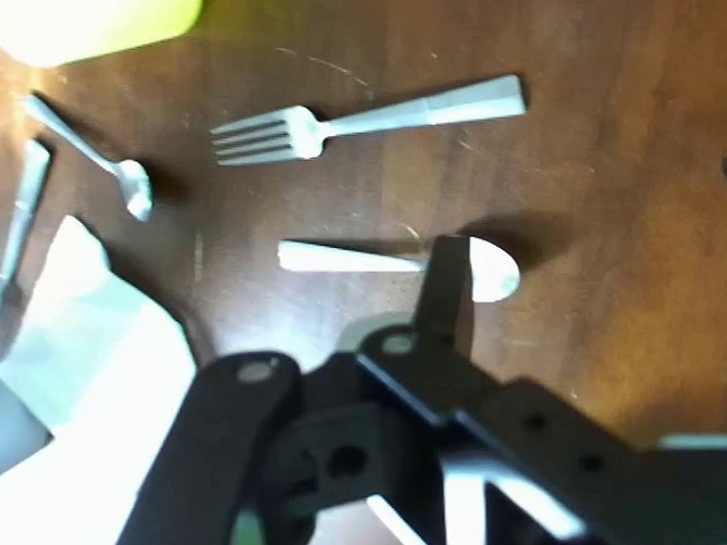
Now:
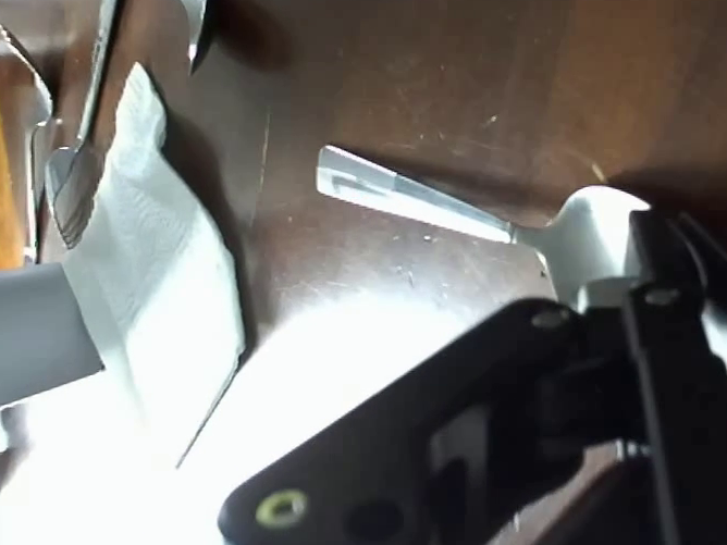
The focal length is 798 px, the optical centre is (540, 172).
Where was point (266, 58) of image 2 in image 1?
[189, 199]
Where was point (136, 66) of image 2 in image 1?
[68, 218]
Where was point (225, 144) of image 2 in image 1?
[163, 255]
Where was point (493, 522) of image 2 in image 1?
on the gripper
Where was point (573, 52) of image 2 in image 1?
[389, 180]
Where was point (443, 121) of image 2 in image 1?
[324, 219]
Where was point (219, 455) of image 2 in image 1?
hidden
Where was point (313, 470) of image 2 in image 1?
on the gripper
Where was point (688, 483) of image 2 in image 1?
on the gripper
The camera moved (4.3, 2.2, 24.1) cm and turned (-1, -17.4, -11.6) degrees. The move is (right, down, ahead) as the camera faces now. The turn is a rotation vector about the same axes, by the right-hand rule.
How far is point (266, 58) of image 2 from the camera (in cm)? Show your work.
Same point in image 1: (189, 199)
Lens distortion: small
Without the rotation = (189, 199) rotated by (1, 17.4, 11.6) degrees = (453, 141)
Parallax in x = 453 - 266 = 187 px
Pixels from centre = 453 - 540 = -87 px
Depth = (focal length * move right - pixels from centre * move ahead) / parallax = (798 * 4.3 - (-87) * 24.1) / 187 = (3431.4 - (-2096.7)) / 187 = 5528.1 / 187 = 29.6 cm
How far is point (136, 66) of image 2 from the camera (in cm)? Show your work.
Same point in image 1: (68, 218)
Lens distortion: small
Without the rotation = (68, 218) rotated by (1, 17.4, 11.6) degrees = (353, 138)
Parallax in x = 353 - 136 = 217 px
Pixels from centre = 353 - 540 = -187 px
Depth = (focal length * move right - pixels from centre * move ahead) / parallax = (798 * 4.3 - (-187) * 24.1) / 217 = (3431.4 - (-4506.7)) / 217 = 7938.1 / 217 = 36.6 cm
